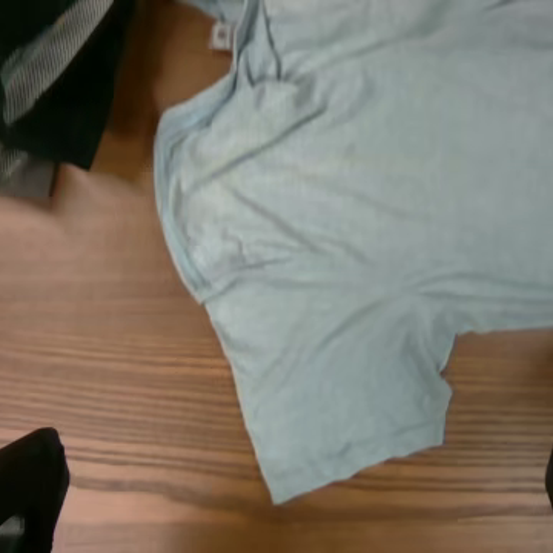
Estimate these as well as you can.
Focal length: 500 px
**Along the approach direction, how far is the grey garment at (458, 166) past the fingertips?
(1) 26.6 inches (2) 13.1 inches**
2

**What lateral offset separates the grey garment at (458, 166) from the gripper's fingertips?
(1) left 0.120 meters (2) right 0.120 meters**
2

